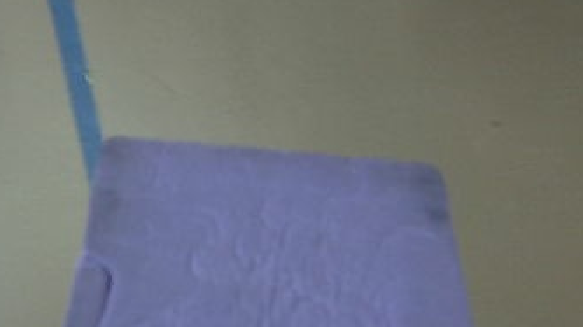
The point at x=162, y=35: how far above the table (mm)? 0 millimeters
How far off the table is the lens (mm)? 283 millimeters
